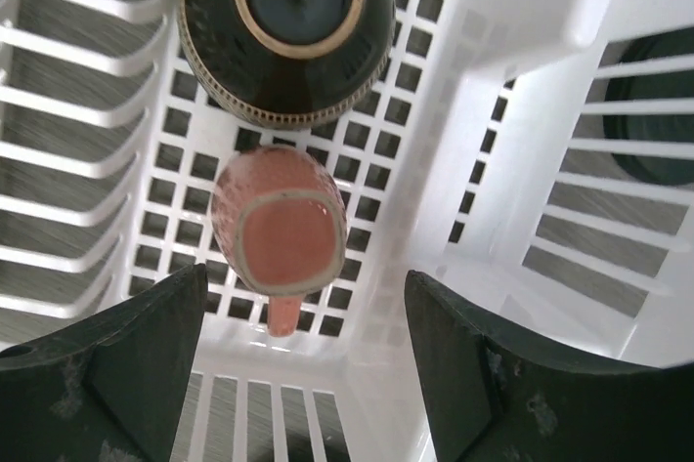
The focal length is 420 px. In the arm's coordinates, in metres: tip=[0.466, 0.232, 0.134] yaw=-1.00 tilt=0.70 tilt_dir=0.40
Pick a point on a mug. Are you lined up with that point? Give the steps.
Mug: pixel (279, 212)
Going straight down, the gripper lands at: (296, 260)
Gap right in the image ≈ -0.006 m
Gap up in the image ≈ 0.020 m
Image right, in the arm's axes = (cos(yaw), sin(yaw)) = (cos(-1.00), sin(-1.00)) = (0.540, -0.841)
Image up, in the arm's axes = (-sin(yaw), cos(yaw)) = (0.841, 0.540)
Move = gap right * image right + gap up * image up = -0.006 * (0.540, -0.841) + 0.020 * (0.841, 0.540) = (0.014, 0.016) m
Goal = tip + move = (0.466, 0.232) + (0.014, 0.016) = (0.480, 0.248) m
Distance to move = sqrt(0.014^2 + 0.016^2) = 0.021 m
Lined up (within 0.02 m)? 0.021 >= 0.02, so no
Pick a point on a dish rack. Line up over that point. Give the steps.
Dish rack: pixel (445, 153)
Going straight down, the gripper lands at: (296, 260)
Gap right in the image ≈ 0.088 m
Gap up in the image ≈ 0.041 m
Image right, in the arm's axes = (cos(yaw), sin(yaw)) = (cos(-1.00), sin(-1.00)) = (0.540, -0.841)
Image up, in the arm's axes = (-sin(yaw), cos(yaw)) = (0.841, 0.540)
Move = gap right * image right + gap up * image up = 0.088 * (0.540, -0.841) + 0.041 * (0.841, 0.540) = (0.082, -0.052) m
Goal = tip + move = (0.466, 0.232) + (0.082, -0.052) = (0.548, 0.180) m
Distance to move = sqrt(0.082^2 + (-0.052)^2) = 0.097 m
Lined up already (within 0.02 m)? 0.097 >= 0.02, so no
